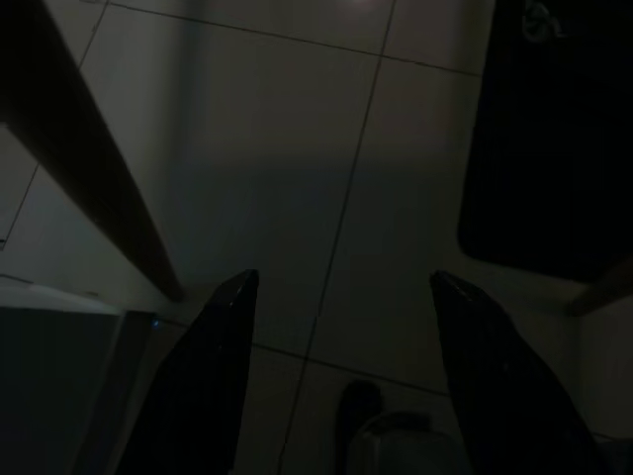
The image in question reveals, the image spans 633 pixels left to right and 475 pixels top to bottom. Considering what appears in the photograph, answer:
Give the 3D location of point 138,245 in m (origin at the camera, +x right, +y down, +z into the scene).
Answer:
(-0.199, 0.007, 0.440)

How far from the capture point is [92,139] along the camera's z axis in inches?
11.15

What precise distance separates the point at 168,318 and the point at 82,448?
0.758 feet

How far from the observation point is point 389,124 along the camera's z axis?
797 mm

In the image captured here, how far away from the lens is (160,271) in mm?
546

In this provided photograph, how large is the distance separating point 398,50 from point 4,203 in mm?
862

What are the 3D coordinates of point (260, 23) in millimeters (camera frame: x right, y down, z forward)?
(-123, -471, 857)

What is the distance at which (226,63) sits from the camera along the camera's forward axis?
84.1 centimetres

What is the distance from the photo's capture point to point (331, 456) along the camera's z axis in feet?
2.146

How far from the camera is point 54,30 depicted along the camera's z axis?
213mm

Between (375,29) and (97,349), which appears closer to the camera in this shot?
(97,349)

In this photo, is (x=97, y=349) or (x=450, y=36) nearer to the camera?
(x=97, y=349)

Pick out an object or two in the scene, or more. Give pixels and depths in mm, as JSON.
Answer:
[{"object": "table leg", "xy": [88, 168], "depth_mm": 295}]

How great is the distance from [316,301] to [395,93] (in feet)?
1.480

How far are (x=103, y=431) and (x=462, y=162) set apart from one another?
0.796 meters

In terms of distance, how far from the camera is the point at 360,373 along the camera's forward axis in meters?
0.682

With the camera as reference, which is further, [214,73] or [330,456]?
[214,73]

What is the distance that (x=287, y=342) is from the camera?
2.289ft
